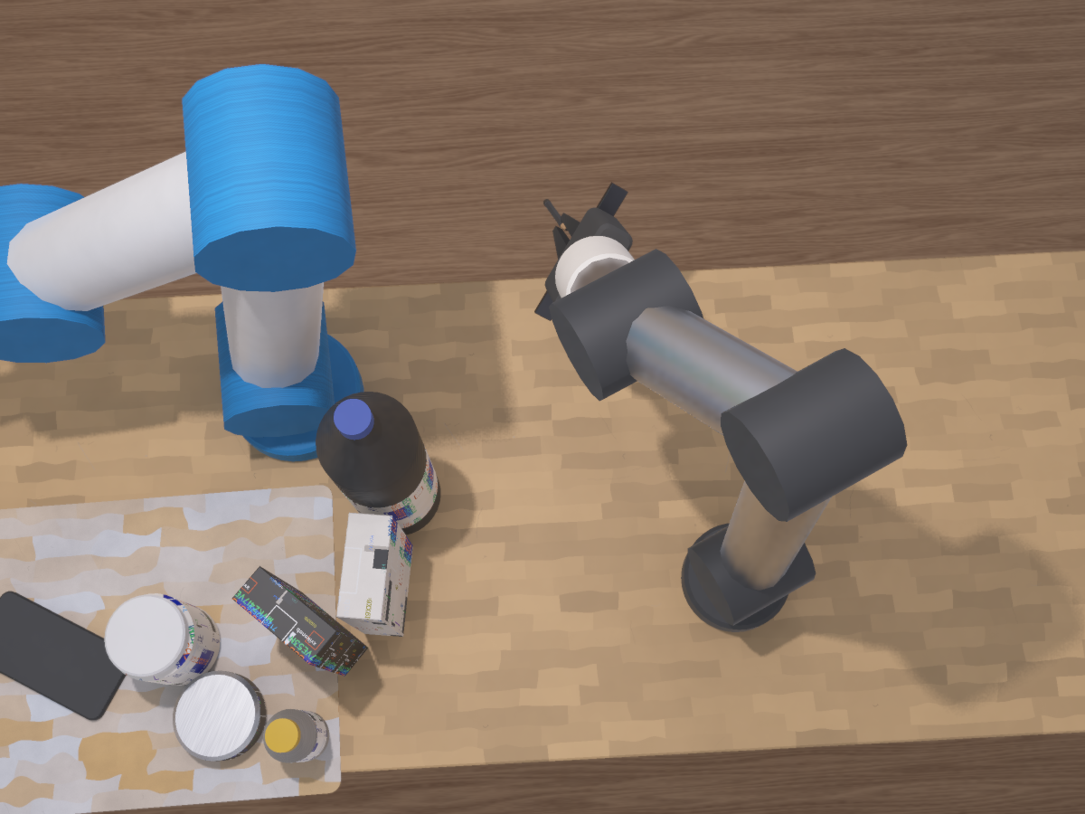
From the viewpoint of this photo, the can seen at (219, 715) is 117.0 cm away.
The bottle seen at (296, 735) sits 109.2 cm from the camera.
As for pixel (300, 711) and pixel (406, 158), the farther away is pixel (406, 158).
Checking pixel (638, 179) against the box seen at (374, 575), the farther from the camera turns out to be pixel (638, 179).
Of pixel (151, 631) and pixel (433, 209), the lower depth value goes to pixel (151, 631).
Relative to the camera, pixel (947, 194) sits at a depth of 224.0 cm.
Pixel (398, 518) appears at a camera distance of 116.5 cm.
